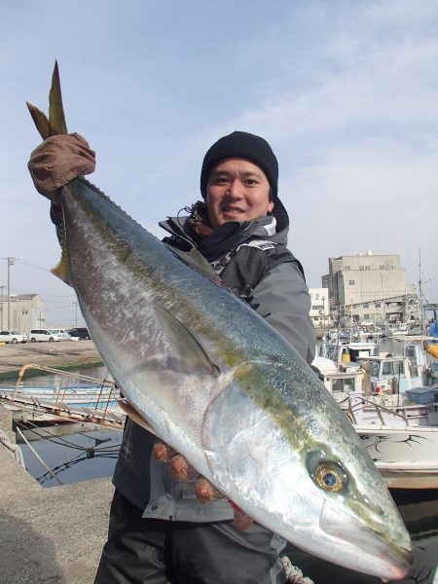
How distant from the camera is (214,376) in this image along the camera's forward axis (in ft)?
5.05

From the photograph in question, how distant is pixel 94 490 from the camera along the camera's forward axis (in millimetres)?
5227

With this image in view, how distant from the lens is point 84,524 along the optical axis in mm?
4293

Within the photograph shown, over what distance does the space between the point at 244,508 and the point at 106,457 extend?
13.5 metres

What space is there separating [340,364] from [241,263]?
13168 millimetres

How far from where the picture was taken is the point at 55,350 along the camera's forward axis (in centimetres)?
4094

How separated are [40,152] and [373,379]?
13.8 m

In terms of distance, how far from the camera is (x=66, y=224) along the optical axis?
94.5 inches

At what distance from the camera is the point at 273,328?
1.76 meters

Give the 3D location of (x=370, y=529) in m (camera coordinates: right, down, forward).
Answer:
(0.42, 0.65, 1.28)

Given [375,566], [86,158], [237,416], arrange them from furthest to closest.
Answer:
[86,158], [237,416], [375,566]

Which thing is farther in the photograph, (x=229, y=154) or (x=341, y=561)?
(x=229, y=154)

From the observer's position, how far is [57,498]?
4.90m

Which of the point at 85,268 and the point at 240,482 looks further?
the point at 85,268

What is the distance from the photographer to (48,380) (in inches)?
1098

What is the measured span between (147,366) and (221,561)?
87cm

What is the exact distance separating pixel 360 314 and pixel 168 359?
76.3 meters

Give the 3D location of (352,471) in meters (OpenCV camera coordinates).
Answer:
(0.40, 0.54, 1.39)

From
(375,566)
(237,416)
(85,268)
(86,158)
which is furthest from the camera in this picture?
(86,158)

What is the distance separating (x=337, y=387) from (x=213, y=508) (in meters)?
11.8

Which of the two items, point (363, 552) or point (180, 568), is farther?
point (180, 568)

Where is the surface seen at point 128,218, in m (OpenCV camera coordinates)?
(-0.46, -0.37, 2.37)

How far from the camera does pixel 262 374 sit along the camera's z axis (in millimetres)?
1534
